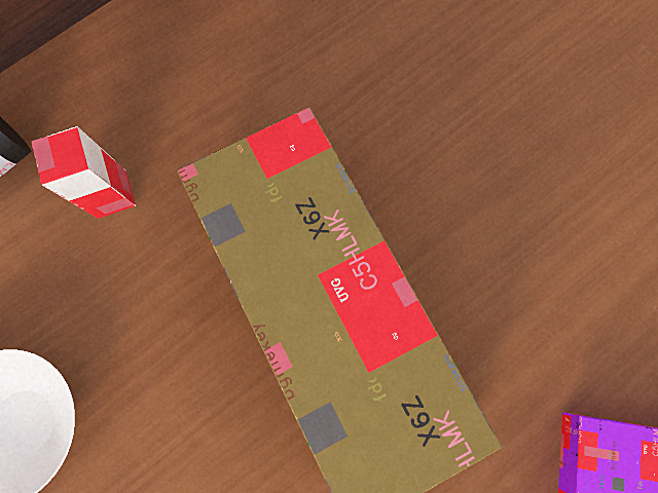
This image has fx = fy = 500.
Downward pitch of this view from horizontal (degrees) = 77°
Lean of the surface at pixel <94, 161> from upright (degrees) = 0°
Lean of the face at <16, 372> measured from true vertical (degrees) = 47°
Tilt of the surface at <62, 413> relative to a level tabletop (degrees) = 43°
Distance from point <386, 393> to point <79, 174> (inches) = 10 inches
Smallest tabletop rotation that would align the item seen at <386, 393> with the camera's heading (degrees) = 23°
